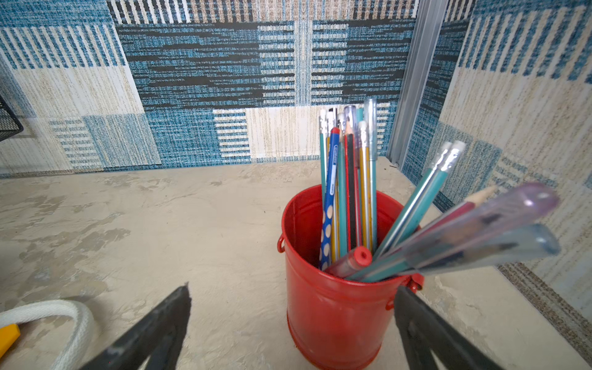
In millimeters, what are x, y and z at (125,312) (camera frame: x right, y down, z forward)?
(-169, 122, 210)

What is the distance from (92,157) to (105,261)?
0.345 metres

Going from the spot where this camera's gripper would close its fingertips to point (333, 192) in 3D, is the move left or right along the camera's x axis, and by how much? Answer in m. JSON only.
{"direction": "right", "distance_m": 0.031}

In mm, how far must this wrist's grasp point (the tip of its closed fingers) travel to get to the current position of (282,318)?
132

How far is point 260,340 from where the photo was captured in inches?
7.46

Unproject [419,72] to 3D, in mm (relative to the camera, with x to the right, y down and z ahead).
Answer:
(256, -208, 419)

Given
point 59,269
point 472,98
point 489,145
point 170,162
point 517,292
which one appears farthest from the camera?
point 170,162

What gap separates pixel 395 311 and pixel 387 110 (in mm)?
472

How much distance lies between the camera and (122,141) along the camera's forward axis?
468mm

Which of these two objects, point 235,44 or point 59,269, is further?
point 235,44

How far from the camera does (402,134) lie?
0.476m

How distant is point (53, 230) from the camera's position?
1.011 ft

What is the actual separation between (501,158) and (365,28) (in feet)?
1.013

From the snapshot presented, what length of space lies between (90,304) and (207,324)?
131 mm

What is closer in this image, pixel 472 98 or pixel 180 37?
pixel 472 98

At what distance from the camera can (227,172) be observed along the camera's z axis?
44.3cm

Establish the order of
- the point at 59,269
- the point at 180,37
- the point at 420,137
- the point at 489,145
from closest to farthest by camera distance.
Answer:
the point at 59,269, the point at 489,145, the point at 180,37, the point at 420,137

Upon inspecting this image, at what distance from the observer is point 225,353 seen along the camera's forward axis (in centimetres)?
18.2

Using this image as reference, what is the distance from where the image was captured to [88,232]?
303mm

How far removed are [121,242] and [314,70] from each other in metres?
0.433

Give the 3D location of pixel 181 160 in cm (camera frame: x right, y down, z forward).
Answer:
(-26.7, -5.1, 50.0)

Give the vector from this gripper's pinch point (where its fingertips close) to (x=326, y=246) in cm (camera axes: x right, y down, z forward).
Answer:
(2.6, -0.5, 6.6)

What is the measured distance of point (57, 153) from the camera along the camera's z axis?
46.7cm

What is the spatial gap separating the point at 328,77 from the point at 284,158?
196 millimetres

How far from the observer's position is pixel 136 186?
0.404 metres

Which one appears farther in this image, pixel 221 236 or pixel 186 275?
pixel 221 236

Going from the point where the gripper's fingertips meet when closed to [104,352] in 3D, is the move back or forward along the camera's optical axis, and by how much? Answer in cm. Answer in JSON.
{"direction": "back", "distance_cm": 3.4}
